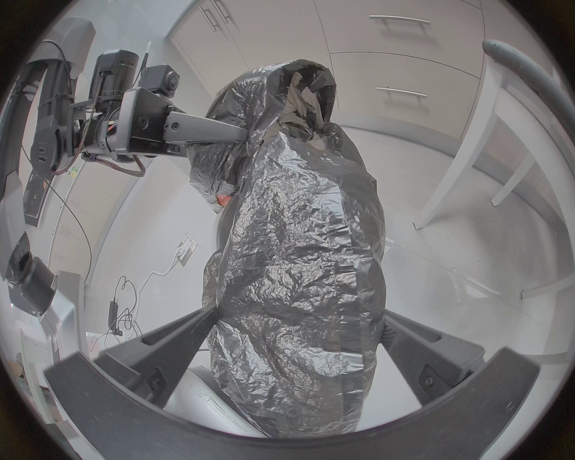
Prompt: how far away is point (413, 278) from the camera in this shot
a) 63.7 cm
b) 31.0 cm
c) 15.1 cm
d) 130.6 cm
Response: b) 31.0 cm

Prompt: Point (200, 175) is how far from the camera?
a) 5.0 cm
b) 8.4 cm
c) 3.0 cm
d) 14.0 cm
Response: d) 14.0 cm

Prompt: How much more remote from the camera is point (201, 209) than point (195, 145)?
a) 16.5 cm
b) 57.8 cm
c) 30.9 cm
Response: b) 57.8 cm

Prompt: Is point (195, 219) more in the foreground than point (178, 288)?
a) No
b) Yes
Response: a) No

Prompt: How much distance lies between point (195, 219) and point (413, 278), point to point?
a) 46.9 cm
b) 85.6 cm
c) 156.2 cm
d) 25.7 cm
Response: b) 85.6 cm

